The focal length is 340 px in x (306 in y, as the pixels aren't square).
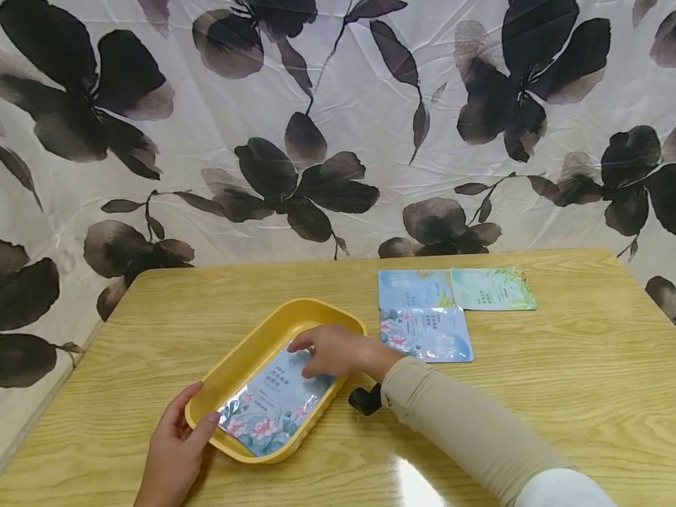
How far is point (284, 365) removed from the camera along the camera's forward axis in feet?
1.780

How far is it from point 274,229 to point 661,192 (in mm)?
702

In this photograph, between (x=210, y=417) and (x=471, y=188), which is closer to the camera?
(x=210, y=417)

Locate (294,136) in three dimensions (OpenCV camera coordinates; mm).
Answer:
(-67, -203, 550)

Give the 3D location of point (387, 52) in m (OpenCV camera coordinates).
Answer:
(0.065, -0.297, 0.448)

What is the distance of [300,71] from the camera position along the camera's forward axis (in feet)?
1.586

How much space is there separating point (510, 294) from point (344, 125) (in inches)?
17.37

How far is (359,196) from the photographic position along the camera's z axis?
0.618 m

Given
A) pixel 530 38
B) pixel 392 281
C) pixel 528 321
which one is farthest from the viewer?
pixel 392 281

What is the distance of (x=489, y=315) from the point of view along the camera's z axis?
579 mm

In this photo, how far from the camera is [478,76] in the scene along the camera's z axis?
471mm

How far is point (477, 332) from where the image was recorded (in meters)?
0.559

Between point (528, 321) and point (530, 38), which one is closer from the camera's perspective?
point (530, 38)

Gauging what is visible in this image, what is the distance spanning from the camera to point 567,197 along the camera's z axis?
59.7 centimetres

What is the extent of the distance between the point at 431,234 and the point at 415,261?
0.243ft

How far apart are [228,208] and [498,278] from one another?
0.530 metres

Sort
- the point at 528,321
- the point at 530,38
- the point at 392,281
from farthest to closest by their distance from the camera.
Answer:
1. the point at 392,281
2. the point at 528,321
3. the point at 530,38

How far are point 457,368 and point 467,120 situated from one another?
433 mm

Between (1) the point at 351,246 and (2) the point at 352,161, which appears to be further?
(1) the point at 351,246

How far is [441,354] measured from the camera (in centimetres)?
53.5

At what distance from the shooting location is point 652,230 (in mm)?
548

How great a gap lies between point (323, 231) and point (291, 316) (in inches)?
7.34

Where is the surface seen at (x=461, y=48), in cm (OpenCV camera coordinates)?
(16.7, -31.1, 44.6)
